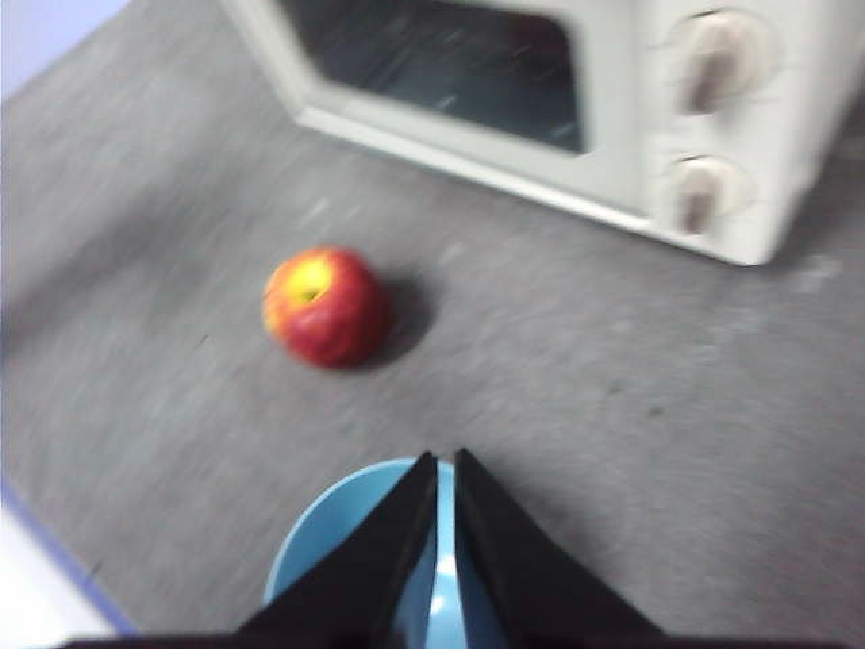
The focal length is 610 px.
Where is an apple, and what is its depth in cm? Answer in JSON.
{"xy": [326, 310], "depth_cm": 34.2}
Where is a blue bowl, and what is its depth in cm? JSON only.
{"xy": [343, 506], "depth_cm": 29.5}
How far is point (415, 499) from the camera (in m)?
0.10
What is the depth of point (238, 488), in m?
0.36
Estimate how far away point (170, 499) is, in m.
0.37
